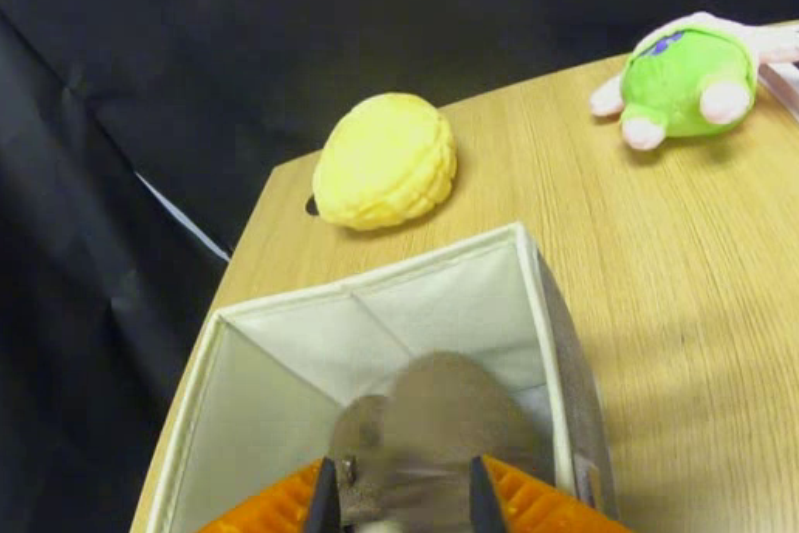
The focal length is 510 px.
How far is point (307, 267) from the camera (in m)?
0.61
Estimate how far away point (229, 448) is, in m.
0.26
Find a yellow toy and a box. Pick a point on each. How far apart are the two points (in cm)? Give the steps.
Yellow toy: at (384, 161), depth ≈ 48.6 cm
Box: at (384, 360), depth ≈ 29.8 cm
Offset in the image plane ≈ 17.6 cm
Depth offset = 48.6 - 29.8 = 18.8 cm
Straight-line distance = sqrt(offset in the image plane^2 + depth offset^2) = sqrt(17.6^2 + 18.8^2) = 25.8 cm
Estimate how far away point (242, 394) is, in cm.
27.7
